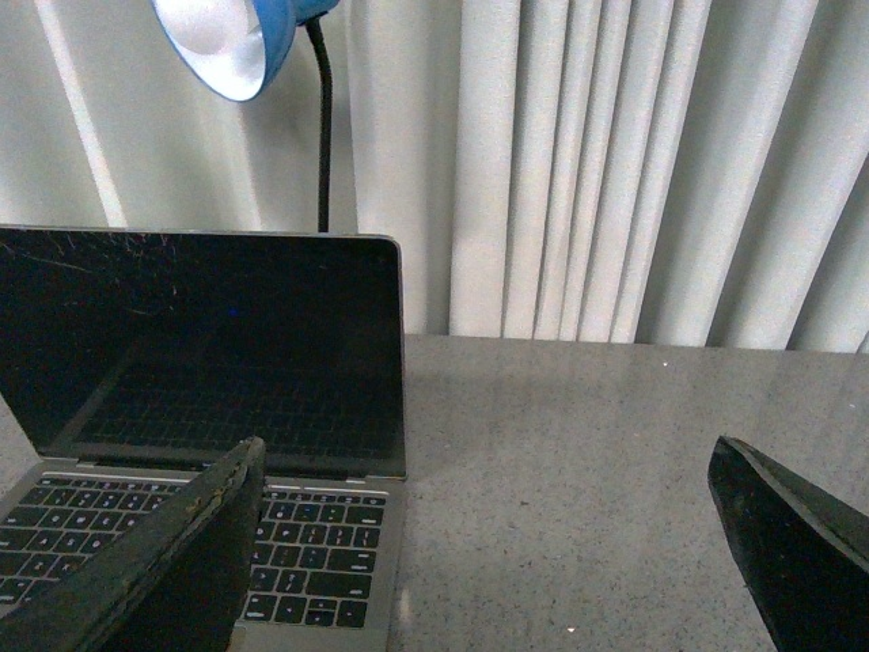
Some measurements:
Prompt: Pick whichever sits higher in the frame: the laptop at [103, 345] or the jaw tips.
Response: The laptop at [103, 345] is higher in the frame.

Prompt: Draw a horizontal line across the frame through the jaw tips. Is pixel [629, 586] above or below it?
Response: Pixel [629, 586] appears below the jaw tips in the frame.

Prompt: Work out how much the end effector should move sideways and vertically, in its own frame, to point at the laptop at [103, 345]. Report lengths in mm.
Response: Aligning the claw with the laptop at [103, 345] in the tool frame takes 235 mm left and 121 mm down.

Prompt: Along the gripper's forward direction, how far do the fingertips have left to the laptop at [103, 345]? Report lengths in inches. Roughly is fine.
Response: It's 9 in.

